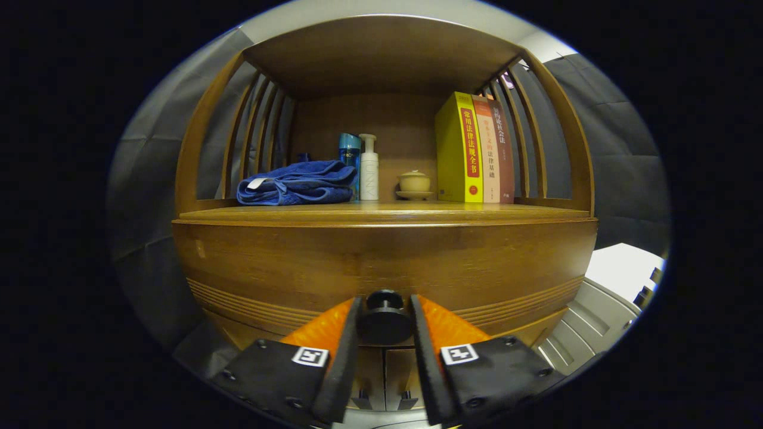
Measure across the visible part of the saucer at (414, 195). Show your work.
Physical size ≈ 8.3 cm
Edge pixels: (397, 195), (431, 195)
Apparent size = 431 - 397 = 34 px
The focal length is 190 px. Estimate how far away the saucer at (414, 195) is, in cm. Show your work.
Depth = focal length * physical size / apparent size = 190 * 8.3 / 34 = 46.4 cm
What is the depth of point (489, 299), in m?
0.159
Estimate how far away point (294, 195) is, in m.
0.260
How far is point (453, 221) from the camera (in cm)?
15.1
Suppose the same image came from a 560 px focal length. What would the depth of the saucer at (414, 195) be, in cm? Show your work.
Depth = focal length * physical size / apparent size = 560 * 8.3 / 34 = 136.7 cm
